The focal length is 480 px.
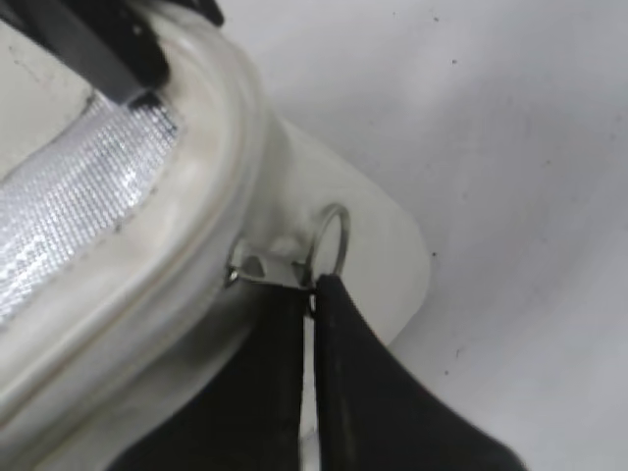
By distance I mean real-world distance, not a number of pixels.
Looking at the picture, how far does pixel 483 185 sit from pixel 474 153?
0.01 metres

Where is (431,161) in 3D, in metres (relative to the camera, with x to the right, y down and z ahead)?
(0.048, -0.024, 0.202)

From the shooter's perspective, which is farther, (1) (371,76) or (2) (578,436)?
(1) (371,76)

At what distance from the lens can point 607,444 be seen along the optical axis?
6.11 inches

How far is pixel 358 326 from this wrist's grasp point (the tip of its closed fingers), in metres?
0.03

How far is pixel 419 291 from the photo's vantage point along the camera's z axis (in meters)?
0.19

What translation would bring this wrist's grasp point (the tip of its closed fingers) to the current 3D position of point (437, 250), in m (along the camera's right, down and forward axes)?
(0.049, -0.012, 0.071)

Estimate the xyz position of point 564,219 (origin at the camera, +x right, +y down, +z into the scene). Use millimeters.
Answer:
(91, 1, 177)

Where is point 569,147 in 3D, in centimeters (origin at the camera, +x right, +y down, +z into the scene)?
(9.6, -2.6, 18.3)

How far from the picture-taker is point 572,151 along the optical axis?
0.18 m

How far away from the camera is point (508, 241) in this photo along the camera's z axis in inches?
7.18

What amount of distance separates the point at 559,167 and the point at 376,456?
0.522 ft

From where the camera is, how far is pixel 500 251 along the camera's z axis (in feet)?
0.60

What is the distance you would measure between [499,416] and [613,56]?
0.14 metres

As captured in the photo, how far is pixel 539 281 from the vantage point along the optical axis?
0.17m

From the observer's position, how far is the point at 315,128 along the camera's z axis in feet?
0.75

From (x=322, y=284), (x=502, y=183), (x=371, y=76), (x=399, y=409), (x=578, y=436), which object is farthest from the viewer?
(x=371, y=76)

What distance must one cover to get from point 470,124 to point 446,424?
0.519 ft

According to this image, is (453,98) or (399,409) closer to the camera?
(399,409)

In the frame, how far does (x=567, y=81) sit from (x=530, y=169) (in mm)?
38

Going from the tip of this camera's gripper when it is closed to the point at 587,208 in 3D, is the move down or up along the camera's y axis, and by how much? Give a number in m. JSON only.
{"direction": "up", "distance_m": 0.029}

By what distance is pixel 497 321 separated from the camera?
0.580 feet

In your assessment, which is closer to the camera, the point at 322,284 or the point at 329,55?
the point at 322,284

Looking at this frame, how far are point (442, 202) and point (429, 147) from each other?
25mm

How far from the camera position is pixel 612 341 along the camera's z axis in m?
0.16

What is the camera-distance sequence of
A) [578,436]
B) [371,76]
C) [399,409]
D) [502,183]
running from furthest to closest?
[371,76] > [502,183] > [578,436] > [399,409]

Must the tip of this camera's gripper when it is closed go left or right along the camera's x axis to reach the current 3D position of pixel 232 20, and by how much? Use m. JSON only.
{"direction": "left", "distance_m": 0.045}
